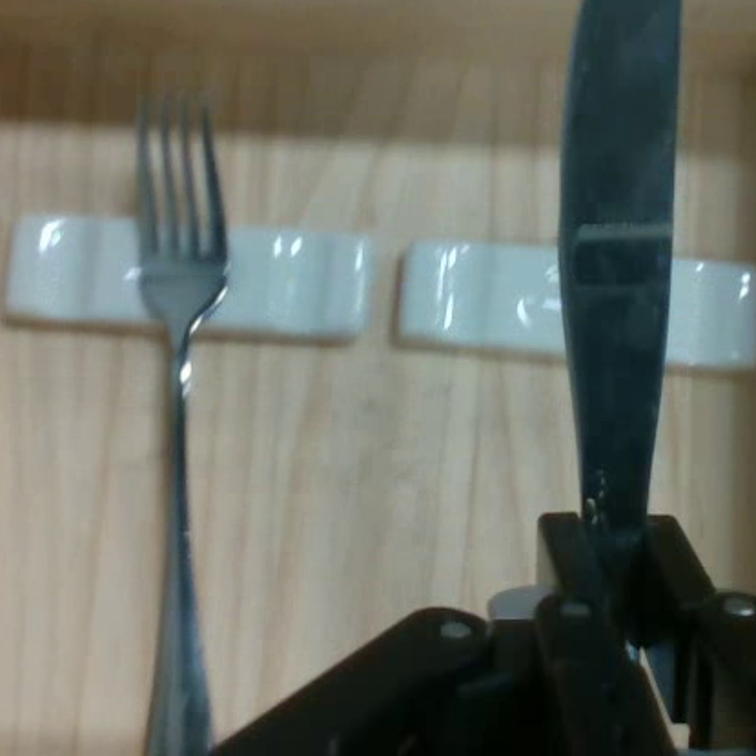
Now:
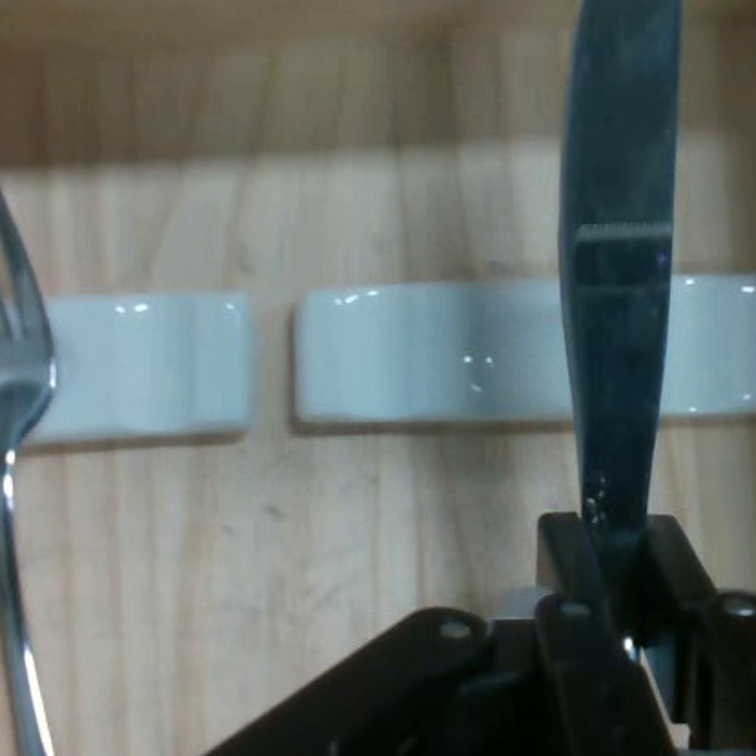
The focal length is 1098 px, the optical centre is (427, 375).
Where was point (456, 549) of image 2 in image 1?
[504, 446]
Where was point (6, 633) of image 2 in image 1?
[168, 470]
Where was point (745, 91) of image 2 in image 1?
out of view
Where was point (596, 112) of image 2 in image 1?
moved
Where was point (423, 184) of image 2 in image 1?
[509, 174]
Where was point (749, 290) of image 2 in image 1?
[744, 275]
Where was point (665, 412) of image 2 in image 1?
[671, 365]
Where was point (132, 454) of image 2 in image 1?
[272, 348]
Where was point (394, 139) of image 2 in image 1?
[491, 138]
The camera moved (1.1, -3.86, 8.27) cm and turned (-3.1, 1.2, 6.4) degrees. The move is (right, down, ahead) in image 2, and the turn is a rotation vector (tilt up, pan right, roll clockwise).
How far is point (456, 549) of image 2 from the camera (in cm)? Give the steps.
Match in image 1: (504, 446)
Lens distortion: small
With the camera's turn undone = (504, 446) rotated by (3.1, -1.2, -6.4) degrees = (485, 379)
Shift in y = 379 - 549 = -170 px
Pixels from centre = 379 - 375 = 4 px
Depth = (focal length * move down - pixels from centre * move ahead) / shift = (1098 * (-3.86) - 4 * 8.27) / (-170) = (-4238.28 - 33.08) / (-170) = -4271.36 / (-170) = 25.1 cm
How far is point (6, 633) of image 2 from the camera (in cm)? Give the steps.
Match in image 1: (168, 470)
Lens distortion: small
With the camera's turn undone = (168, 470) rotated by (3.1, -1.2, -6.4) degrees = (154, 440)
Shift in y = 440 - 633 = -193 px
Pixels from centre = 440 - 375 = 65 px
Depth = (focal length * move down - pixels from centre * move ahead) / shift = (1098 * (-3.86) - 65 * 8.27) / (-193) = (-4238.28 - 537.55) / (-193) = -4775.83 / (-193) = 24.7 cm
